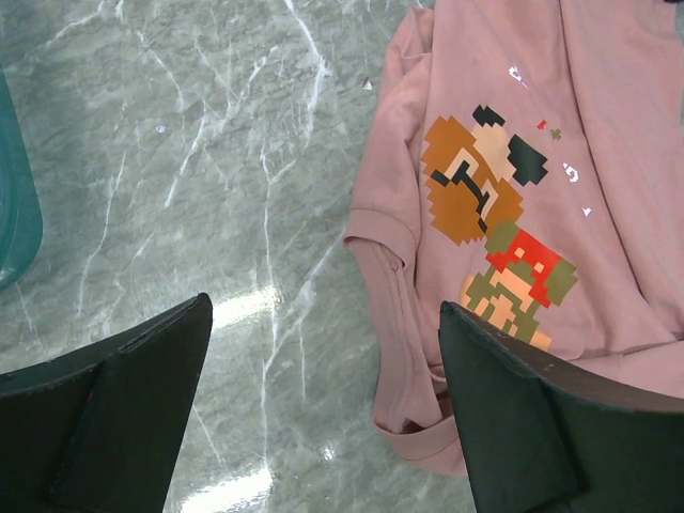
Prompt: How far across, left or right, is the pink fabric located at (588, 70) from the jaws, in cm?
Response: right by 23.1cm

Prompt: If the gripper moves 20cm in the direction it points, is it still short of the pink fabric, or not? Answer yes or no.
Response: yes

